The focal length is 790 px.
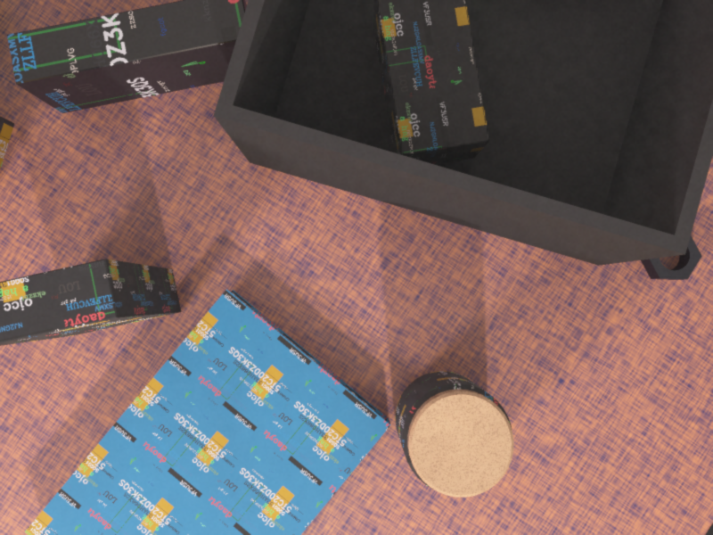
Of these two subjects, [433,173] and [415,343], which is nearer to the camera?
[433,173]

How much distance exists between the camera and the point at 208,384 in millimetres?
614

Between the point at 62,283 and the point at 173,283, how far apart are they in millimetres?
171

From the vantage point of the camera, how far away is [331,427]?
0.613 meters

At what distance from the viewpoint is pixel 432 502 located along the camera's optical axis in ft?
2.112

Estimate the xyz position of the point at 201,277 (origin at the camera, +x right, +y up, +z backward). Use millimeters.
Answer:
(-127, -8, -650)

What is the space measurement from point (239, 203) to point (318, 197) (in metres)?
0.066

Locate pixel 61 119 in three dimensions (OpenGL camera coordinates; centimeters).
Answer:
(-24.4, 12.2, -65.4)

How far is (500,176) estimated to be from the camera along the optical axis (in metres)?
0.651

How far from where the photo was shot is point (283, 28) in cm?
57.7

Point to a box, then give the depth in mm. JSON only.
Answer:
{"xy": [84, 300], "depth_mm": 472}

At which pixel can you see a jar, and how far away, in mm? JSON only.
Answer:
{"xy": [454, 434], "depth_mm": 527}

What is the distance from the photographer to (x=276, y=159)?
1.927 ft

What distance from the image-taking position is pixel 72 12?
2.157ft

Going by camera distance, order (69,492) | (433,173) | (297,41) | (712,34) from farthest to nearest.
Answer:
(297,41)
(69,492)
(712,34)
(433,173)

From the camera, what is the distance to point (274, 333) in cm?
61.6

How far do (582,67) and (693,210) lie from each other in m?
0.217

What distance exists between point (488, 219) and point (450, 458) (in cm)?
17.3
